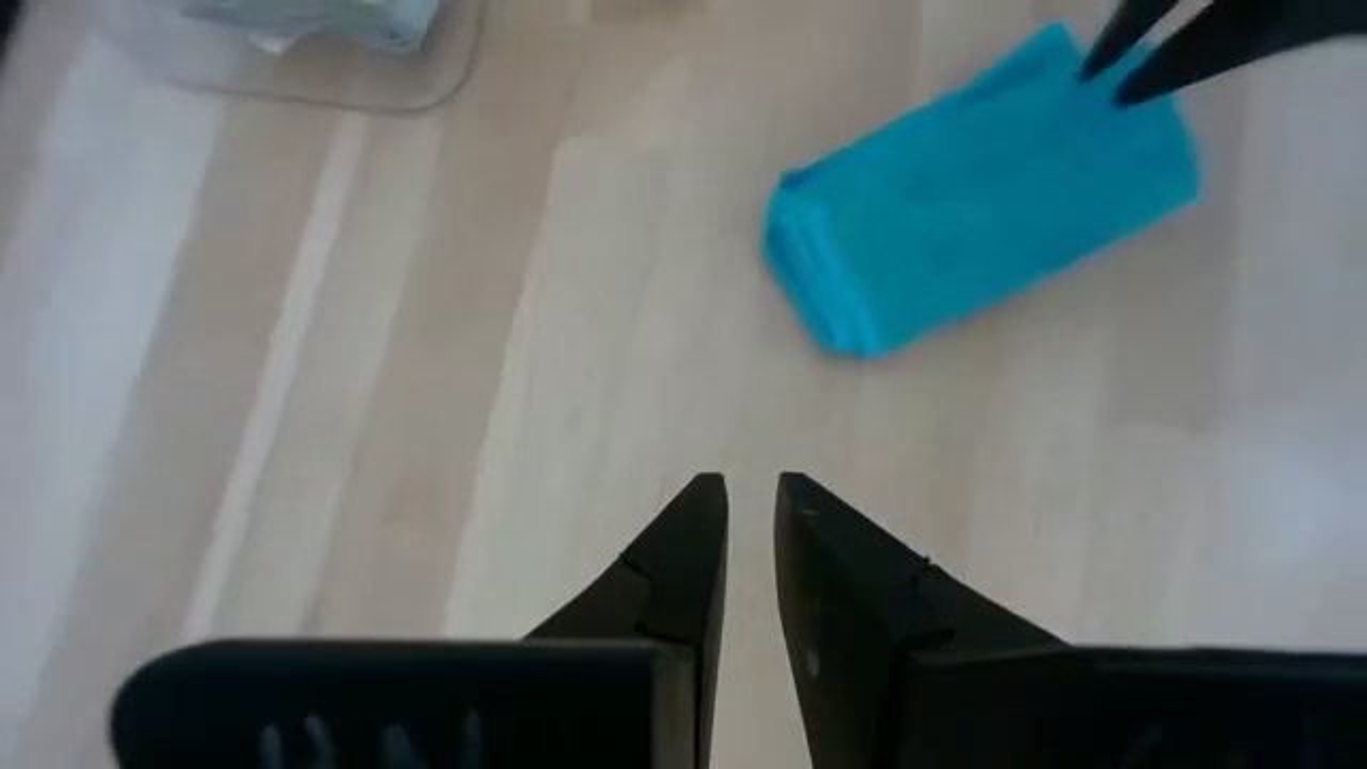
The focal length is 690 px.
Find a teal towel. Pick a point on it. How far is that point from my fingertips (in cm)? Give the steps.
Where the fingertips would meet: pixel (753, 513), depth ≈ 11.0 cm
Teal towel: pixel (1022, 171), depth ≈ 26.6 cm
Forward = object depth - fingertip depth = 26.6 - 11.0 = 15.6 cm
Right of the fingertips ≈ 11.9 cm
Down from the fingertips ≈ -10.4 cm
Distance = sqrt(forward^2 + right^2 + down^2) = sqrt(15.6^2 + 11.9^2 + (-10.4)^2) = 22.2 cm
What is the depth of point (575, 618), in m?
0.063
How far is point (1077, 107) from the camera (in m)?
0.265
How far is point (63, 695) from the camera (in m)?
0.253
